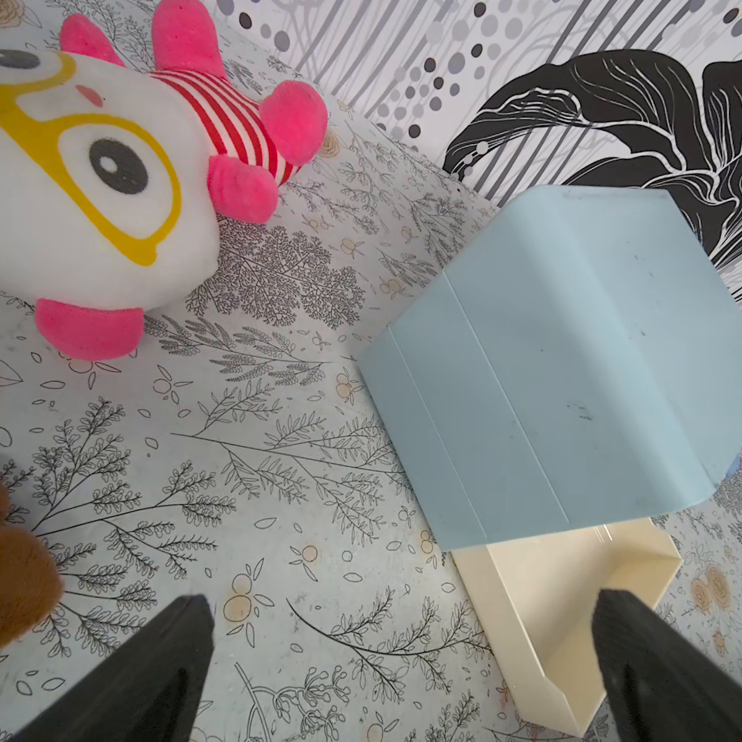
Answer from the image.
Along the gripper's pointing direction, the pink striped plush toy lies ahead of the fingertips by 11.8 cm.
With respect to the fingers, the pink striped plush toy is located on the left.
